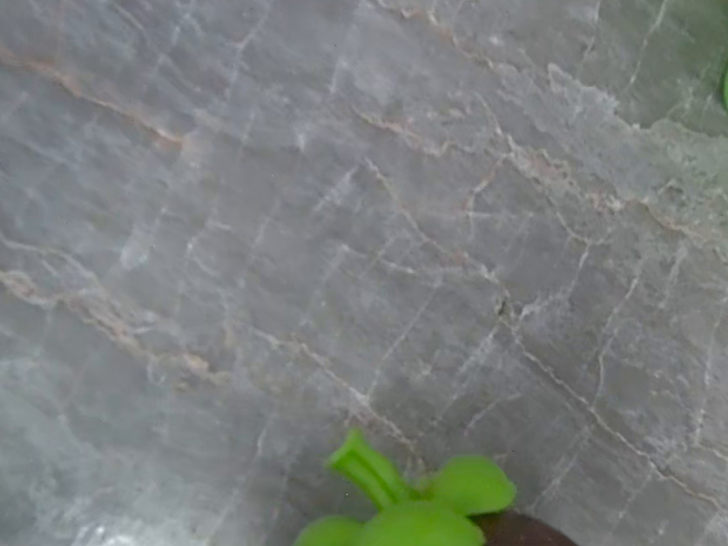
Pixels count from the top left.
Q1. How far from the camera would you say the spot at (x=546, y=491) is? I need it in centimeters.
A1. Approx. 13.2 centimeters.

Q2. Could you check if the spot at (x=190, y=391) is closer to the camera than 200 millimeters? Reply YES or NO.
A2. YES.

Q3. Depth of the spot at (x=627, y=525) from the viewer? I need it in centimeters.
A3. Approx. 13.0 centimeters.

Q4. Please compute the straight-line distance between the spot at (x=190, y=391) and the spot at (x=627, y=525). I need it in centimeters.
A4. Approx. 10.5 centimeters.

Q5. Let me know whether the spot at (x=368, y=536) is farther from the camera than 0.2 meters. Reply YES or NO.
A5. NO.

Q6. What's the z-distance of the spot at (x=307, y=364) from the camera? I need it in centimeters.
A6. Approx. 13.8 centimeters.

